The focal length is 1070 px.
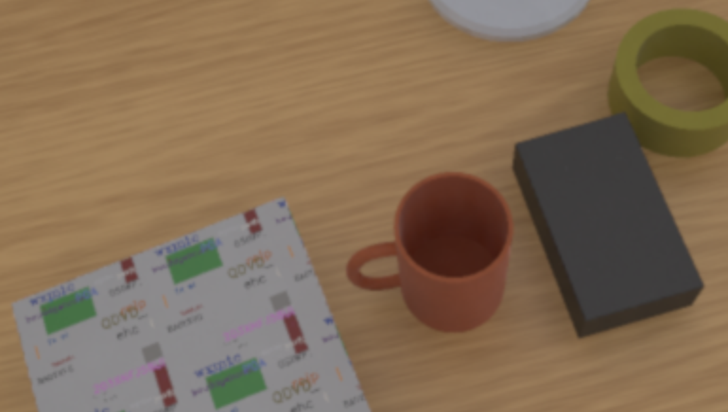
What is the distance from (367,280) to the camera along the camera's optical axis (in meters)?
0.76

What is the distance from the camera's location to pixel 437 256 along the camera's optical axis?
2.650 feet

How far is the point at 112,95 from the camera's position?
0.89 meters

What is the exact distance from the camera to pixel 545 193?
30.59 inches

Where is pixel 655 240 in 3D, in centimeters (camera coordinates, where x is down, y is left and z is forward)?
(2.4, -20.3, 75.8)

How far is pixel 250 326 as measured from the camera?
0.74 meters

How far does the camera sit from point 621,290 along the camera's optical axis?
0.75 metres

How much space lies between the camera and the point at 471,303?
0.73 meters

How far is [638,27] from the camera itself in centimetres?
82.2
